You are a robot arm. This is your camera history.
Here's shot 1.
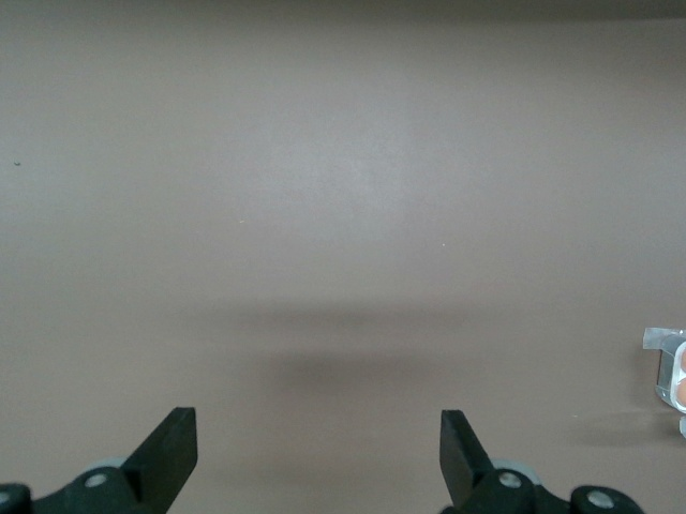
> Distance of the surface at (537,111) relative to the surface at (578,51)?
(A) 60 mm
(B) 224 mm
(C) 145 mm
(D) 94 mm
D
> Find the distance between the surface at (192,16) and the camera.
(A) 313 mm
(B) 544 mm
B
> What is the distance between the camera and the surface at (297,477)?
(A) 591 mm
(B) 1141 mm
A
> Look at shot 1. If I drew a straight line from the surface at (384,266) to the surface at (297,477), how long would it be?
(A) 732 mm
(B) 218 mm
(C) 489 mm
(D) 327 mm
D
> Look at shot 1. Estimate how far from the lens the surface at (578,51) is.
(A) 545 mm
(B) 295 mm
A
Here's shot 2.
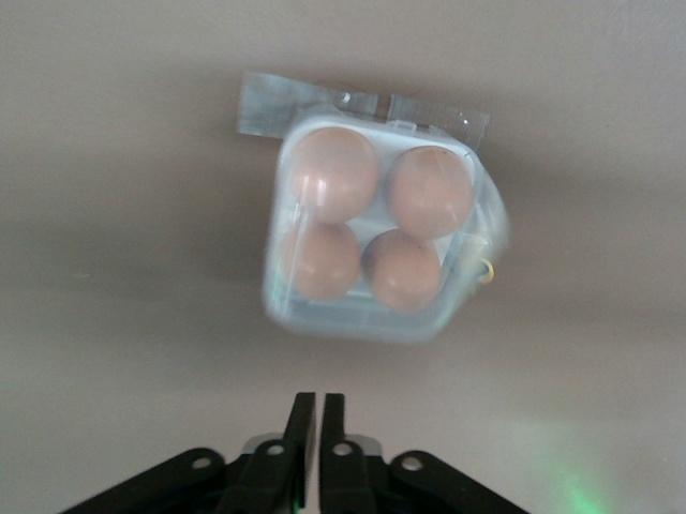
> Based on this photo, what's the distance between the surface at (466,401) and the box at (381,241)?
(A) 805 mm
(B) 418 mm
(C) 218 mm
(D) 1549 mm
C
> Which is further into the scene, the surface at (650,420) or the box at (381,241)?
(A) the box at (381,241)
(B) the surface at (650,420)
B
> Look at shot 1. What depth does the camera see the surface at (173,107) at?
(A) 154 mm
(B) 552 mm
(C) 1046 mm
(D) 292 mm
B
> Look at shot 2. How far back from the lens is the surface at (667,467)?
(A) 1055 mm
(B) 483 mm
B
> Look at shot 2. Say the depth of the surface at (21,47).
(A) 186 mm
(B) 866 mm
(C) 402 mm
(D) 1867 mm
A
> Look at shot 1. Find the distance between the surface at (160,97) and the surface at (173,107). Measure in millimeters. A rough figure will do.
21 mm
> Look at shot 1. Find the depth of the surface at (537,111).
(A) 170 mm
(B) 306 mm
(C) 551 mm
C
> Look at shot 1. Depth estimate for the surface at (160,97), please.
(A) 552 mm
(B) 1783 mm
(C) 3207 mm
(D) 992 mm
A
